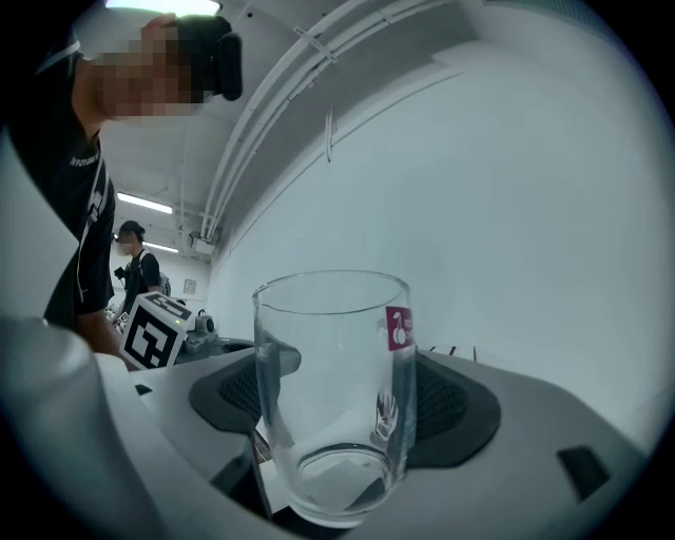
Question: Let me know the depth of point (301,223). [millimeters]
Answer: 909mm

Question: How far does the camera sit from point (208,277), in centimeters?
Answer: 469.9cm

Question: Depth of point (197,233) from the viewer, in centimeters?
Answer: 323.6cm

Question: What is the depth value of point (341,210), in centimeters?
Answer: 68.9cm

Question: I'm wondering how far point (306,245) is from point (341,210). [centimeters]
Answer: 26.1cm

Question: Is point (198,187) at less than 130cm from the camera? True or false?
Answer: False

